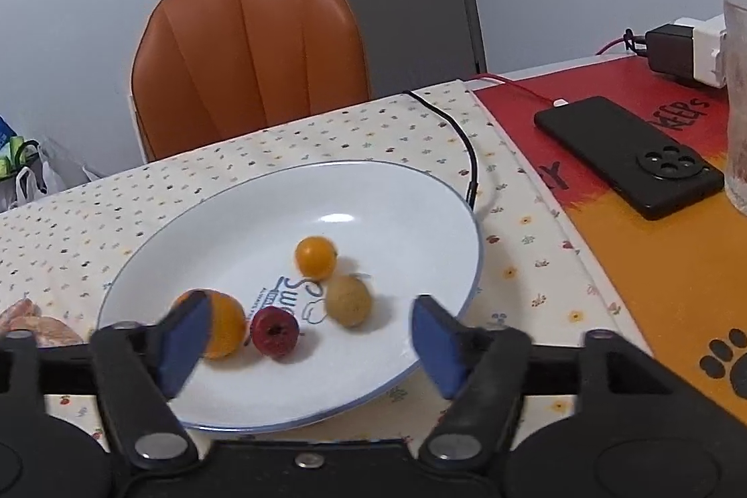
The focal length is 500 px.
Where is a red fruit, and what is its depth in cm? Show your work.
Pixel: (274, 332)
Endpoints: (250, 323), (297, 342)
Apparent size = √((297 − 250)² + (342 − 323)²) = 51 px
Actual size ≈ 2.5 cm
Distance from the camera = focal length × actual size ÷ apparent size = 500 × 2.5 ÷ 51 = 24.5 cm
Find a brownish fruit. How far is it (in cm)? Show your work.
Pixel: (348, 299)
Endpoints: (347, 328), (350, 273)
Apparent size = √((350 − 347)² + (328 − 273)²) = 55 px
Actual size ≈ 2.8 cm
Distance from the camera = focal length × actual size ÷ apparent size = 500 × 2.8 ÷ 55 = 25.5 cm
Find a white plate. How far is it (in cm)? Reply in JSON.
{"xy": [417, 210], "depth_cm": 28.2}
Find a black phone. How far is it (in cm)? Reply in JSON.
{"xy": [631, 157], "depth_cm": 29.4}
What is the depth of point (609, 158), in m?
0.302
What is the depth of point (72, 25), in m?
1.763
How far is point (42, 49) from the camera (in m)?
1.794
